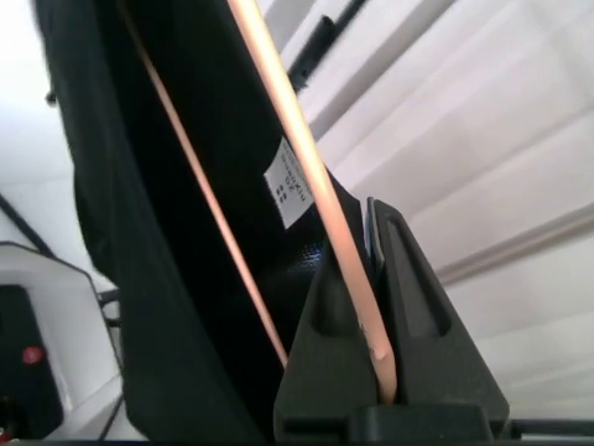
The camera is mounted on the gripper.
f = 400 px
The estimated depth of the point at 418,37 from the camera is 100.3 centimetres.
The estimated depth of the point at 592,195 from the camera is 71.5 centimetres.
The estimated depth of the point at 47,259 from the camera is 82.2 centimetres.
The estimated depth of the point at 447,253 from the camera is 99.1 centimetres.
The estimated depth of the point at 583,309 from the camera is 75.9 centimetres.
